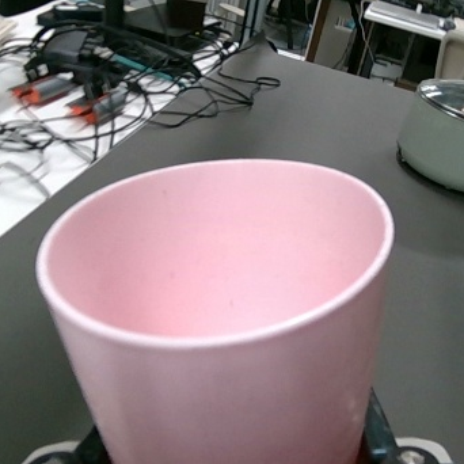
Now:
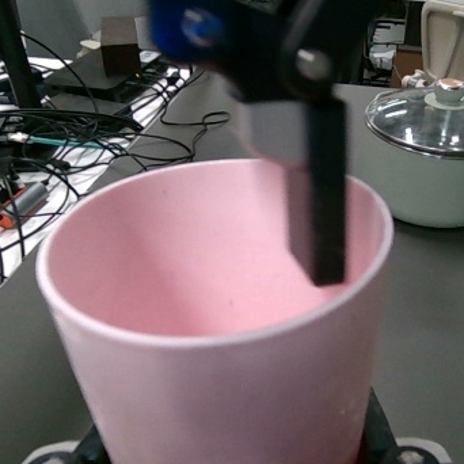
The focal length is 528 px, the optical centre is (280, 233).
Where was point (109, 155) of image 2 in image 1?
[177, 88]
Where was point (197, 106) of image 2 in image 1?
[249, 70]
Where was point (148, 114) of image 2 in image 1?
[206, 67]
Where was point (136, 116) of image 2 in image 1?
[196, 64]
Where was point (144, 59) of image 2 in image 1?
[205, 21]
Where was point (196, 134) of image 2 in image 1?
[252, 89]
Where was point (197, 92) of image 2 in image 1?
[248, 60]
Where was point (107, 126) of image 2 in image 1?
[174, 66]
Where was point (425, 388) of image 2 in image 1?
[462, 293]
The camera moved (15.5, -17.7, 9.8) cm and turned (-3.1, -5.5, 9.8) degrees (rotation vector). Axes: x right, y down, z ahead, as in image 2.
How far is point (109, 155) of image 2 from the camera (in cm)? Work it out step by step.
Same point in image 1: (177, 88)
Lens distortion: small
Corrected for the turn = (177, 88) rotated by (3.1, 5.5, -9.8) degrees = (202, 75)
Disparity in x = 202 - 109 = 93 px
Pixels from centre = 202 - 280 = -78 px
Depth = (focal length * move right - pixels from centre * move ahead) / disparity = (528 * 15.5 - (-78) * 9.8) / 93 = (8184 - (-764.4)) / 93 = 8948.4 / 93 = 96.2 cm
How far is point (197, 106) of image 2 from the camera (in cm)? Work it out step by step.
Same point in image 1: (249, 70)
Lens distortion: small
Corrected for the turn = (249, 70) rotated by (3.1, 5.5, -9.8) degrees = (269, 42)
Disparity in x = 269 - 197 = 72 px
Pixels from centre = 269 - 280 = -11 px
Depth = (focal length * move right - pixels from centre * move ahead) / disparity = (528 * 15.5 - (-11) * 9.8) / 72 = (8184 - (-107.8)) / 72 = 8291.8 / 72 = 115.2 cm
